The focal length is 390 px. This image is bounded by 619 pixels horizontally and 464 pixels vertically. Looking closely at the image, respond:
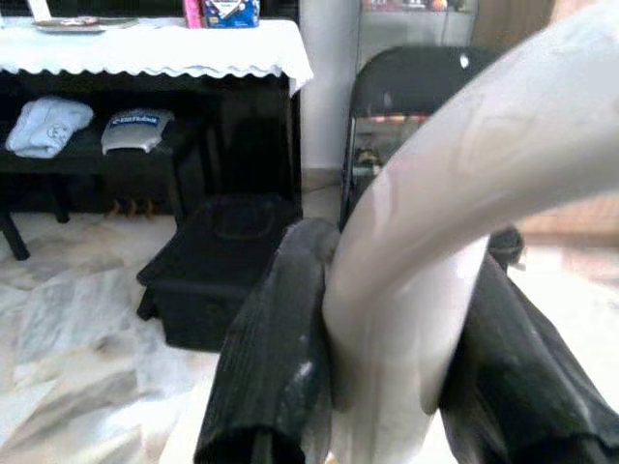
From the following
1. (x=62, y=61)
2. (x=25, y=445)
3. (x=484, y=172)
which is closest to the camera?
(x=484, y=172)

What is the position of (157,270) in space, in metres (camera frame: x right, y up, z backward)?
(-0.386, -0.116, -0.955)

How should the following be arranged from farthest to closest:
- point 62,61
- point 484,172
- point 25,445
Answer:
point 62,61, point 25,445, point 484,172

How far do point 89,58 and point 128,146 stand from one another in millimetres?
246

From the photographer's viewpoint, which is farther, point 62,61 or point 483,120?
point 62,61

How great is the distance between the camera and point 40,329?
1.086 meters

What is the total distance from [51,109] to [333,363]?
1.345m

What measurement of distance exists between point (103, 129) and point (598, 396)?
1.322 m

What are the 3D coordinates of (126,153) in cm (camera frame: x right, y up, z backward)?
(-51.0, 19.2, -105.4)

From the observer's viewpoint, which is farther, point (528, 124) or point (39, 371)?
point (39, 371)

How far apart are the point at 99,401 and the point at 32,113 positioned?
0.814 meters

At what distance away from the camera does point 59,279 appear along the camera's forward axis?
1258 millimetres

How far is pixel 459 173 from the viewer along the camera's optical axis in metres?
0.062

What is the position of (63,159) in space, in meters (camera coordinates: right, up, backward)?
(-0.693, 0.175, -1.067)

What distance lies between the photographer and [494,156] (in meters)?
0.061

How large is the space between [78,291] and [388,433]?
4.534 ft

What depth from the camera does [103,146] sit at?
3.472 feet

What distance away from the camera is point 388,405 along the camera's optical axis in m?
0.067

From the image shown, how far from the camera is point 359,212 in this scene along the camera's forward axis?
6.5 cm

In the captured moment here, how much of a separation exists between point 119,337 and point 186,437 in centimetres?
36.9

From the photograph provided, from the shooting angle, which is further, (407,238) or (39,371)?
(39,371)

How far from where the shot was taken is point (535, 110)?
0.203 feet

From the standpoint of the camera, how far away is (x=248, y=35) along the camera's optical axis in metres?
1.004
